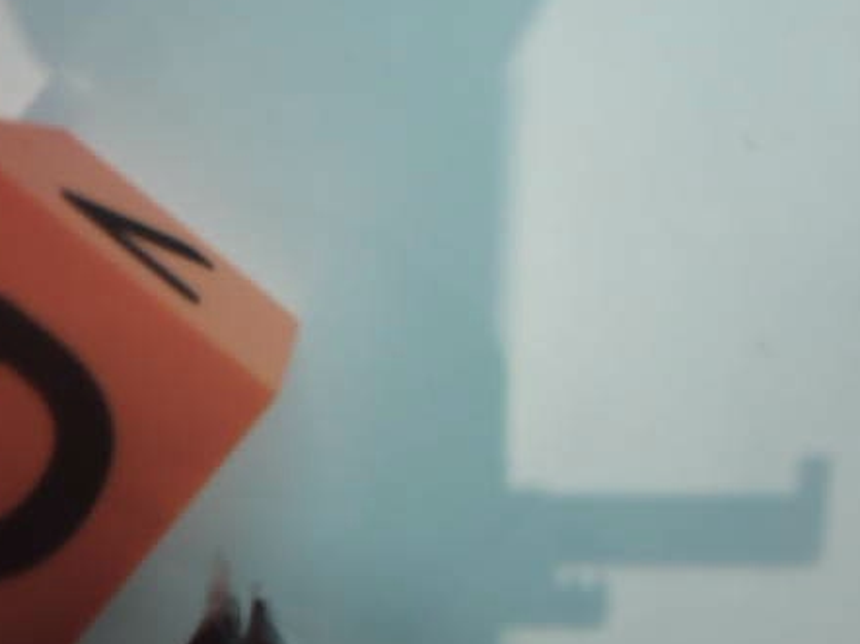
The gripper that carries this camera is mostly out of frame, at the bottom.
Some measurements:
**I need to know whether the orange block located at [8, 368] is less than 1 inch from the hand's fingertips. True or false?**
False

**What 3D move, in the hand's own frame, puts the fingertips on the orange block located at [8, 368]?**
2.7 cm left, 2.0 cm up, 1.8 cm forward

